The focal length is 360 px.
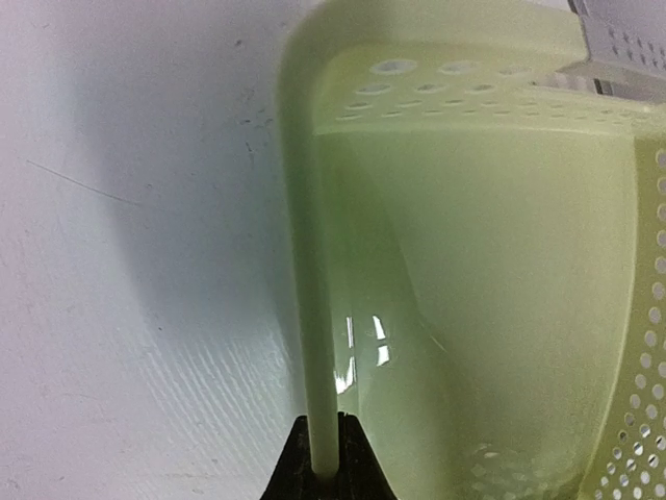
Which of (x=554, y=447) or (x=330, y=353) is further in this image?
(x=554, y=447)

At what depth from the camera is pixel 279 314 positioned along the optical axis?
150 millimetres

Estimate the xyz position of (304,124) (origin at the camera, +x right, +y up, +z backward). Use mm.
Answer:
(-8, 49, -133)

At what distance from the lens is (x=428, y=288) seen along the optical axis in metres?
0.152

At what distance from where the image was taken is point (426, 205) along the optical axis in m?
0.145

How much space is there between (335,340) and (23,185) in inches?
6.42

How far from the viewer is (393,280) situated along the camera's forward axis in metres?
0.150

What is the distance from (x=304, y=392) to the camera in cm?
15.9

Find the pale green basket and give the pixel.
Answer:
[468, 260]

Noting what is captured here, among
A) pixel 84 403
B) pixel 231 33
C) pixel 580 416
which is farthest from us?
pixel 580 416

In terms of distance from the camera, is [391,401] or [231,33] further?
[391,401]

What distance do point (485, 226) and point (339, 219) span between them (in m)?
0.066

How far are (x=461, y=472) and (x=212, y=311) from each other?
0.557 ft

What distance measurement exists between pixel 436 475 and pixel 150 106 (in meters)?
0.239

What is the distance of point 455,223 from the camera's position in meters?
0.147

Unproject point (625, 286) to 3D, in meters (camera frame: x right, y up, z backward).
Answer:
(0.179, -0.021, -0.161)

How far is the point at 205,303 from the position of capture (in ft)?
0.475

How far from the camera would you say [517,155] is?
144 mm
